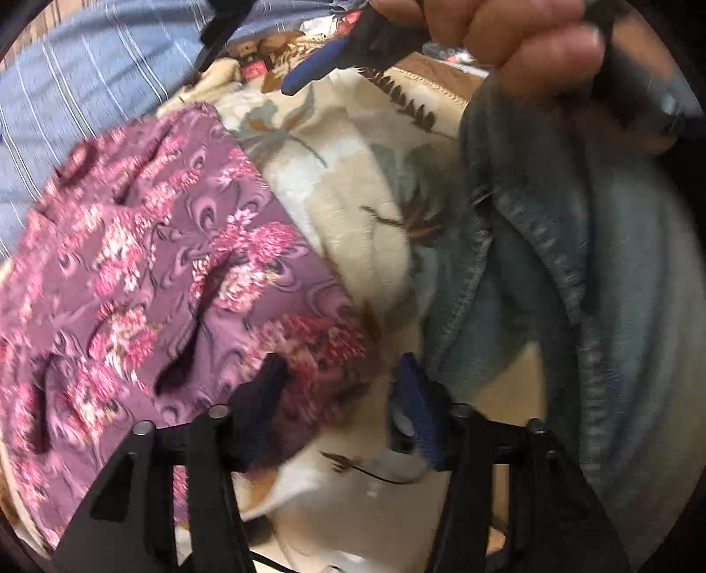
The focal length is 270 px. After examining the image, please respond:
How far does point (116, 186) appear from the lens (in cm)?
17.0

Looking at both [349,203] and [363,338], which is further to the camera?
[349,203]

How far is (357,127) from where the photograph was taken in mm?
193

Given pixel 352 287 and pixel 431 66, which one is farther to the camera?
pixel 431 66

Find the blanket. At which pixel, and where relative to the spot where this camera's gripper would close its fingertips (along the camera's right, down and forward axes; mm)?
(353, 198), offset (8, -89, 27)

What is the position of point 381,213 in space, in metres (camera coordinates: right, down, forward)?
(0.024, -0.044, 0.152)

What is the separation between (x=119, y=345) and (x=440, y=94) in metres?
0.36

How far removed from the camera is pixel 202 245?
13.4 cm

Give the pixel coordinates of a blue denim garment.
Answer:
(551, 264)

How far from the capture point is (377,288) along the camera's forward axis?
0.14 m

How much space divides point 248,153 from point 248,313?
14.0 centimetres

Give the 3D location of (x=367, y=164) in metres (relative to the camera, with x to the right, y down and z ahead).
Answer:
(0.018, -0.083, 0.167)

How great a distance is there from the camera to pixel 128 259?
0.429 ft

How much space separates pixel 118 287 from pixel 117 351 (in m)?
0.05

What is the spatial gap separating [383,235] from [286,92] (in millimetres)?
120

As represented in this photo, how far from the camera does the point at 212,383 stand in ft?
0.35

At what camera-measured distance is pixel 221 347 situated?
11.0cm

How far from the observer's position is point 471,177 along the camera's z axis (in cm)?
13.8

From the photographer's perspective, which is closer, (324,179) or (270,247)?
(270,247)
